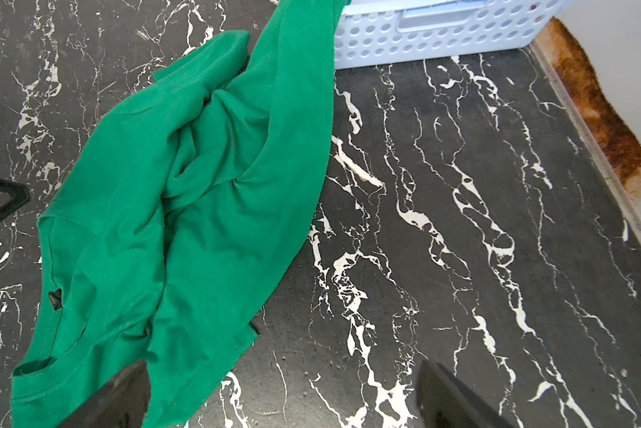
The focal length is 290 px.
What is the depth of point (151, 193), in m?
0.27
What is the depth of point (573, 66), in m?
0.33
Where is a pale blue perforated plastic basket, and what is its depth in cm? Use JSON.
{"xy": [433, 5], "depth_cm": 25.5}
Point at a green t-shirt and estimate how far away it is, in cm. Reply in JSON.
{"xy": [174, 222], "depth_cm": 30.3}
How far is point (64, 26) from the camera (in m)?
0.41
